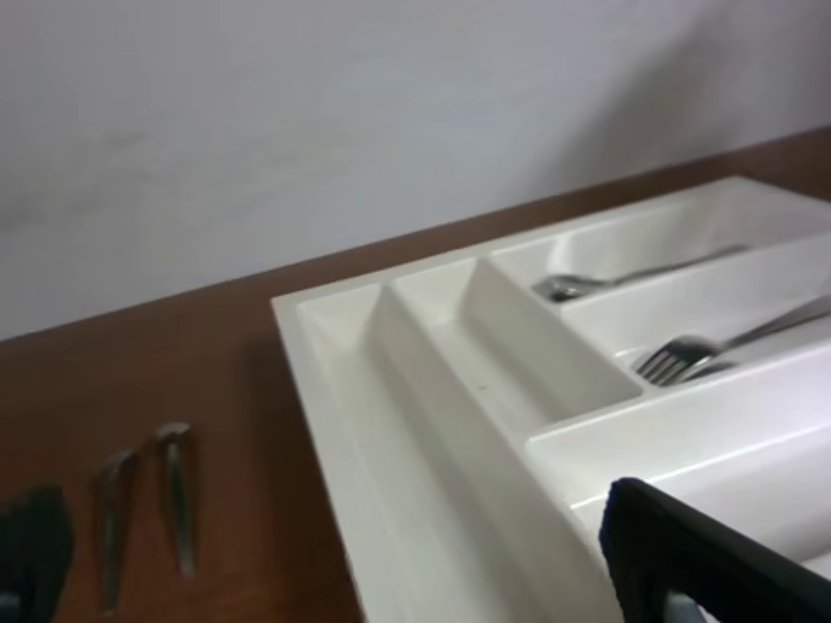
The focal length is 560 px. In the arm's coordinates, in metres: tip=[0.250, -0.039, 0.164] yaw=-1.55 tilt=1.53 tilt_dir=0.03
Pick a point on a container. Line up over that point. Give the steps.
Container: at (357, 374)
Spot straight below the gripper: below the picture
Offset right in the picture ≈ -0.015 m
Offset up in the picture ≈ 0.284 m
Picture right, in the arm's axes = (cos(yaw), sin(yaw)) = (cos(-1.55), sin(-1.55)) = (0.021, -1.000)
Picture up, in the arm's axes = (-sin(yaw), cos(yaw)) = (1.000, 0.021)
Move = offset right × picture right + offset up × picture up = -0.015 × (0.021, -1.000) + 0.284 × (1.000, 0.021) = (0.284, 0.021) m
New position = tip + move = (0.250, -0.039) + (0.284, 0.021) = (0.534, -0.018) m
Distance to move = √(0.284² + 0.021²) = 0.285 m
Already lined up (within 0.02 m)? 0.285 ≥ 0.02, so no
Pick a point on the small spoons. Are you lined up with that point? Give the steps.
Small spoons: at (179, 492)
Spot straight below the gripper: below the picture
Offset right in the picture ≈ -0.131 m
Offset up in the picture ≈ 0.189 m
Picture right, in the arm's axes = (cos(yaw), sin(yaw)) = (cos(-1.55), sin(-1.55)) = (0.021, -1.000)
Picture up, in the arm's axes = (-sin(yaw), cos(yaw)) = (1.000, 0.021)
Move = offset right × picture right + offset up × picture up = -0.131 × (0.021, -1.000) + 0.189 × (1.000, 0.021) = (0.186, 0.135) m
New position = tip + move = (0.250, -0.039) + (0.186, 0.135) = (0.436, 0.096) m
Distance to move = √(0.186² + 0.135²) = 0.230 m
Lined up (within 0.02 m)? 0.230 ≥ 0.02, so no
